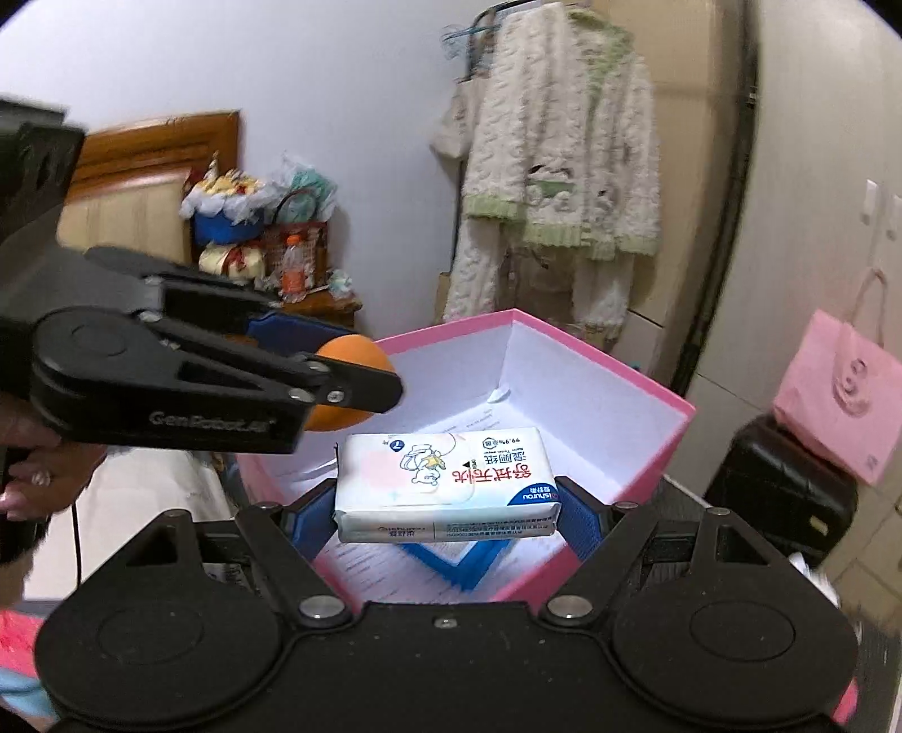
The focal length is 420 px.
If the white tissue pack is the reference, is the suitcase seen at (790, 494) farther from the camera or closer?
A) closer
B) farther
B
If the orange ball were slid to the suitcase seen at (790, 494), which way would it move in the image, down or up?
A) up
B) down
B
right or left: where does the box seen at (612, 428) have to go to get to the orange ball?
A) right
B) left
B
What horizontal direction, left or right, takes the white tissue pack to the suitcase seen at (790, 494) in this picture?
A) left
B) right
B
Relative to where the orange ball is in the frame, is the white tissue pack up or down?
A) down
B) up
A
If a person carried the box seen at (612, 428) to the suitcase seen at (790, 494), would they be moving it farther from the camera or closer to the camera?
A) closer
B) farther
B
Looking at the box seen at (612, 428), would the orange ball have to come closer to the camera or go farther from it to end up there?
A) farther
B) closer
A
